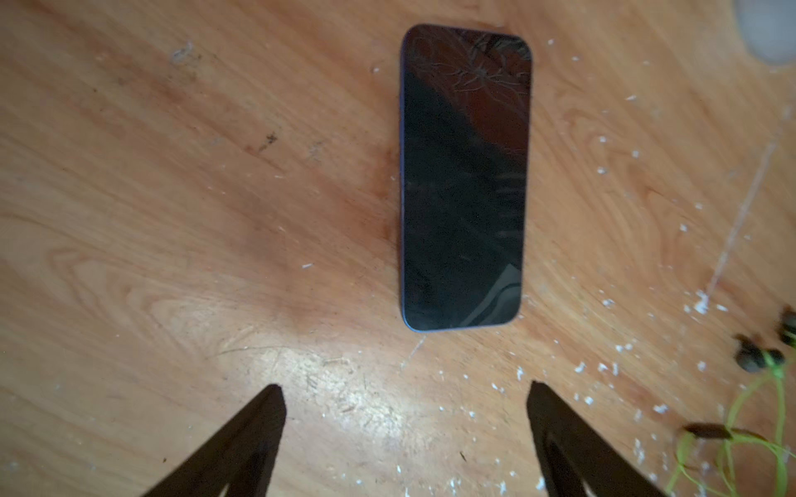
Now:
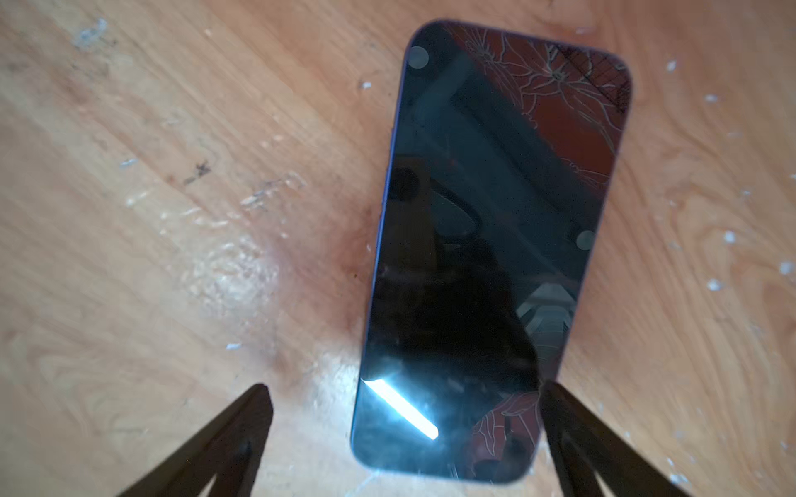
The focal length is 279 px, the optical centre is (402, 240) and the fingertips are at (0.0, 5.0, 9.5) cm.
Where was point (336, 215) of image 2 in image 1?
[368, 158]
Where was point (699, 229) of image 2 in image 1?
[585, 137]
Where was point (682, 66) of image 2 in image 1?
[556, 41]
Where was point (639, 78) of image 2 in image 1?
[535, 50]
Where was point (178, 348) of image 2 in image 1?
[265, 275]
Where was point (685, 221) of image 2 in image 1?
[577, 133]
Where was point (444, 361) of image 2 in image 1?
[455, 243]
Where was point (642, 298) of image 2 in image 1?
[563, 185]
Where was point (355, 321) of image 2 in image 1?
[390, 231]
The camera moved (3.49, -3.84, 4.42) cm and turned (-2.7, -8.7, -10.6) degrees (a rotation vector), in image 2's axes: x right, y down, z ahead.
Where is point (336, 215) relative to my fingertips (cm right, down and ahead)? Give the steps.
Same point in image 1: (368, 158)
Lens distortion: small
Without the rotation = (368, 158) rotated by (2.7, 8.7, 10.6) degrees = (427, 143)
Disparity in x = 427 - 336 = 91 px
Pixels from centre = 427 - 402 = 25 px
Depth = (focal length * move right - pixels from centre * move ahead) / disparity = (279 * 3.49 - 25 * 4.42) / 91 = (973.71 - 110.5) / 91 = 863.21 / 91 = 9.5 cm
Right of the camera = (x - centre x) * depth / focal length = (336 - 402) * 9.5 / 279 = -2.2 cm
Down from the camera = (y - centre y) * depth / focal length = (215 - 240) * 9.5 / 279 = -0.9 cm
From the fingertips = (right, down, depth) - fingertips = (-2.2, -0.9, 9.5) - (0.0, 5.0, 9.5) = (-2.2, -5.9, 0.0) cm
Between the fingers? no
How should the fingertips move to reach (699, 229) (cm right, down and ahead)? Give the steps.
Same point in image 1: (585, 137)
Lens distortion: small, but non-square pixels can throw off triangulation
Estimated depth: about 10.0 cm
Right of the camera = (x - centre x) * depth / focal length = (699 - 402) * 10.0 / 279 = 10.6 cm
Down from the camera = (y - centre y) * depth / focal length = (229 - 240) * 10.0 / 279 = -0.4 cm
From the fingertips = (right, down, depth) - fingertips = (10.6, -0.4, 10.0) - (0.0, 5.0, 9.5) = (10.6, -5.4, 0.5) cm
Between the fingers? no
